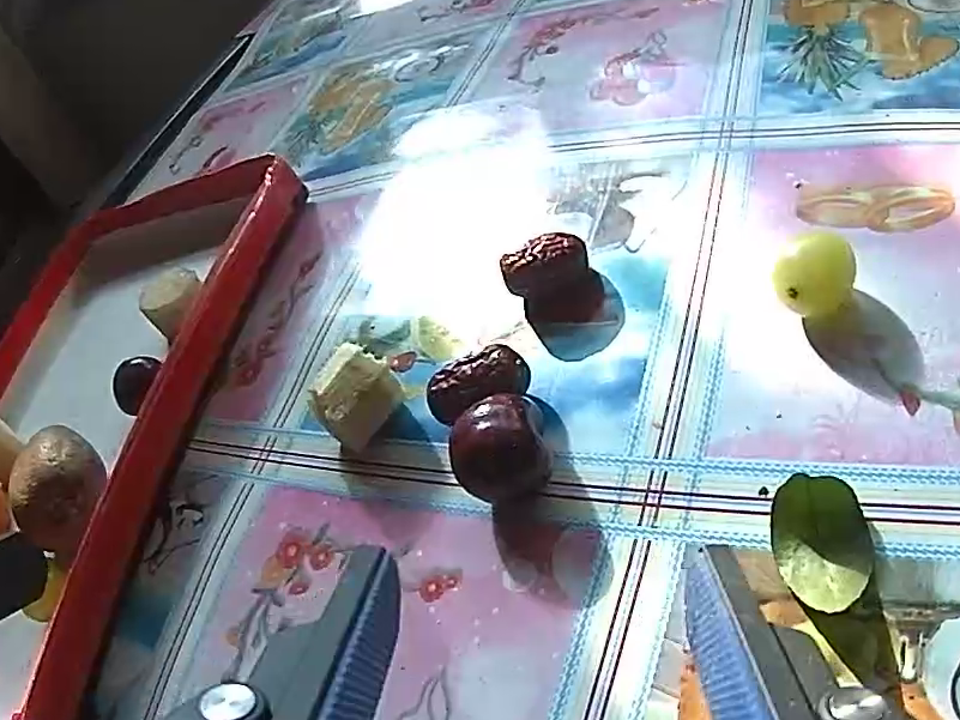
Suppose the image is cut in two down the middle and only the right piece is saved. Is the small leaf at x=822, y=540 in the saved piece?
yes
If the small leaf at x=822, y=540 is struck on the side facing toward the dark cherry at x=496, y=448, which way does it get knocked from the camera's view, left or right?
right
If the camera turned toward the green grape at x=816, y=270 and badly overshot, from which edge of the view would the green grape at x=816, y=270 leave, left or right?
left
If you reflected this image in a mirror held along its side edge, would the reflection show the green grape at x=816, y=270 to the left or right of the dark cherry at x=496, y=448?
left
